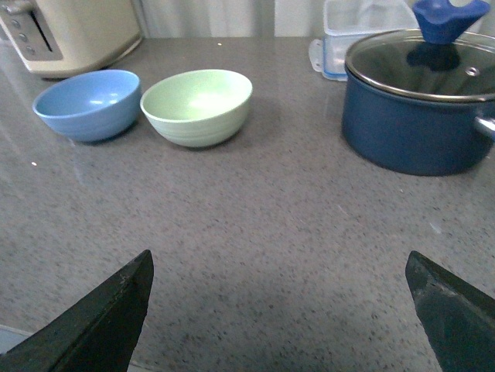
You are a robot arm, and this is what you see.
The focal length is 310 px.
**Edge to edge, how wide is the green bowl at (196, 108)? Roughly is fine. Write numbers in words.**
Twelve centimetres.

**Work out how far the blue bowl at (87, 118) is from the camera's viewpoint. Roughly is fine. Write numbers in words.**
Thirty-five centimetres.

**Which one is less deep in the scene, the dark blue pot at (411, 136) or the toaster at (60, 38)?**
The dark blue pot.

**If I'm looking through this camera, how far away is the green bowl at (196, 108)? Roughly is fine. Write numbers in words.**
Forty-one centimetres.

